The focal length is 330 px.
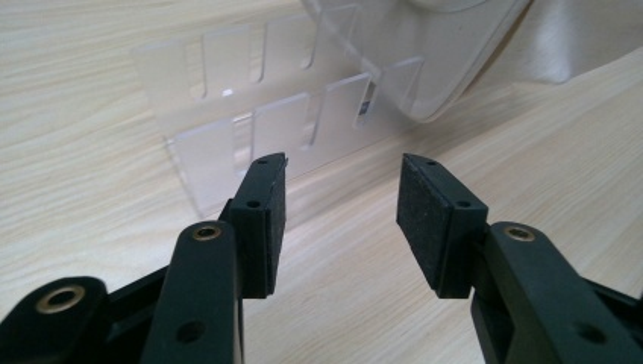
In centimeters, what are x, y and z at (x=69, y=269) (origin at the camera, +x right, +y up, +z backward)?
(-12.8, -4.4, -16.5)

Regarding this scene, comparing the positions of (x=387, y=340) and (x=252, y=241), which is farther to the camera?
(x=387, y=340)

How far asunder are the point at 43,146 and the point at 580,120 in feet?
1.341

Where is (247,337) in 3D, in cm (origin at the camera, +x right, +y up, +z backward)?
(-3.5, -7.4, -15.7)

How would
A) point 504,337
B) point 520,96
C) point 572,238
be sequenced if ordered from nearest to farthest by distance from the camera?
point 504,337
point 572,238
point 520,96

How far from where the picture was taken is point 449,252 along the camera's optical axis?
3.20 inches

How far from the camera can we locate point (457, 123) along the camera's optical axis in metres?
0.262

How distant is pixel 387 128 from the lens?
0.757 feet

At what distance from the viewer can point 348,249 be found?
190 mm

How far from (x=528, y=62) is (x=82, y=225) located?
0.748 ft

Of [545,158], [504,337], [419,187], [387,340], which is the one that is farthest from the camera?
[545,158]

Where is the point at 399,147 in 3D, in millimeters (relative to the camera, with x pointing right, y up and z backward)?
(57, 25, -240)

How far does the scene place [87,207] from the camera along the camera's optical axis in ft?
0.610

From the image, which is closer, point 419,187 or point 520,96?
point 419,187

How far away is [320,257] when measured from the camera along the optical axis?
0.608 ft

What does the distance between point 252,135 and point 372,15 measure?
0.414 feet

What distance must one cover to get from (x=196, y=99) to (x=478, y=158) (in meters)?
0.200

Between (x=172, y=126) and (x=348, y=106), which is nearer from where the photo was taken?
(x=348, y=106)

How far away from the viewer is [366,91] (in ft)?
0.616

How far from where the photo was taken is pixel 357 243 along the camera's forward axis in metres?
0.193

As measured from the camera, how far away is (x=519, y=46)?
4.67 inches

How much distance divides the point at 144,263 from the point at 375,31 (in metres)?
0.199
